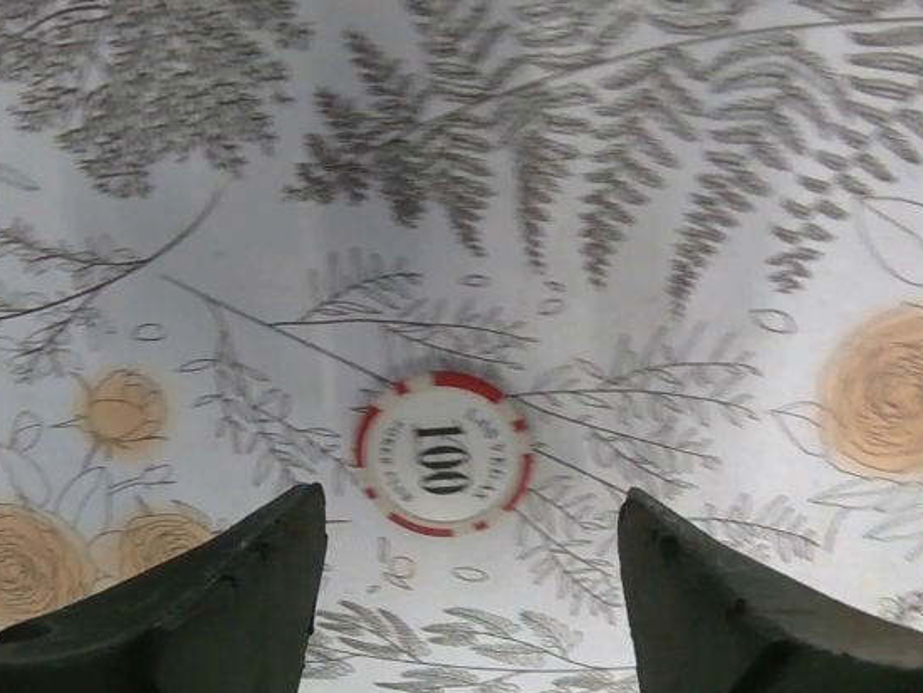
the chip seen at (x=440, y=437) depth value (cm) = 16.3
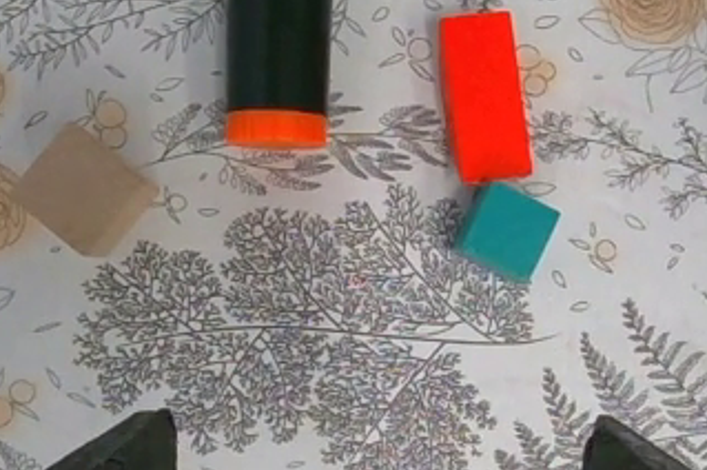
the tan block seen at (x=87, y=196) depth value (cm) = 29.0
